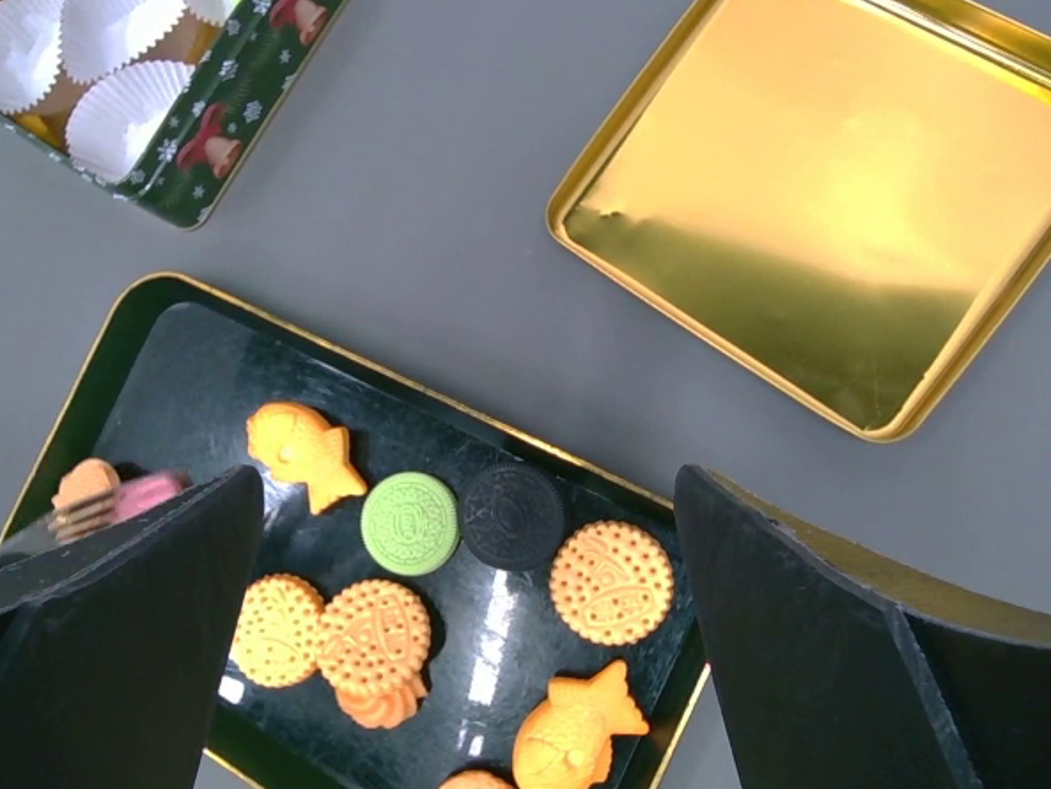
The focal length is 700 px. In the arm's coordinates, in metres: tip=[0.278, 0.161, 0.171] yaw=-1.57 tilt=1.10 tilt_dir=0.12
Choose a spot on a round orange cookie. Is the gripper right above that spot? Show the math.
Round orange cookie: at (374, 633)
Where the gripper would land: (550, 509)
Error right in the picture ≈ -0.072 m
Error up in the picture ≈ -0.051 m
Picture right, in the arm's axes = (cos(yaw), sin(yaw)) = (cos(-1.57), sin(-1.57)) = (0.001, -1.000)
Picture up, in the arm's axes = (-sin(yaw), cos(yaw)) = (1.000, 0.001)
Move = error right × picture right + error up × picture up = -0.072 × (0.001, -1.000) + (-0.051) × (1.000, 0.001) = (-0.051, 0.072) m
Goal = tip + move = (0.278, 0.161) + (-0.051, 0.072) = (0.227, 0.233) m
Length of the move = √((-0.051)² + 0.072²) = 0.088 m
Lined up (within 0.02 m)? 0.088 ≥ 0.02, so no
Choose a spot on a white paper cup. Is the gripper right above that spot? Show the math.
White paper cup: at (116, 123)
Where the gripper would land: (550, 509)
Error right in the picture ≈ -0.212 m
Error up in the picture ≈ 0.190 m
Picture right, in the arm's axes = (cos(yaw), sin(yaw)) = (cos(-1.57), sin(-1.57)) = (0.001, -1.000)
Picture up, in the arm's axes = (-sin(yaw), cos(yaw)) = (1.000, 0.001)
Move = error right × picture right + error up × picture up = -0.212 × (0.001, -1.000) + 0.190 × (1.000, 0.001) = (0.190, 0.212) m
Goal = tip + move = (0.278, 0.161) + (0.190, 0.212) = (0.468, 0.373) m
Length of the move = √(0.190² + 0.212²) = 0.285 m
Lined up (within 0.02 m)? 0.285 ≥ 0.02, so no
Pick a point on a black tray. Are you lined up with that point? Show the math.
Black tray: at (183, 364)
Where the gripper would land: (550, 509)
Error right in the picture ≈ -0.185 m
Error up in the picture ≈ 0.073 m
Picture right, in the arm's axes = (cos(yaw), sin(yaw)) = (cos(-1.57), sin(-1.57)) = (0.001, -1.000)
Picture up, in the arm's axes = (-sin(yaw), cos(yaw)) = (1.000, 0.001)
Move = error right × picture right + error up × picture up = -0.185 × (0.001, -1.000) + 0.073 × (1.000, 0.001) = (0.073, 0.185) m
Goal = tip + move = (0.278, 0.161) + (0.073, 0.185) = (0.351, 0.346) m
Length of the move = √(0.073² + 0.185²) = 0.199 m
Lined up (within 0.02 m)? 0.199 ≥ 0.02, so no
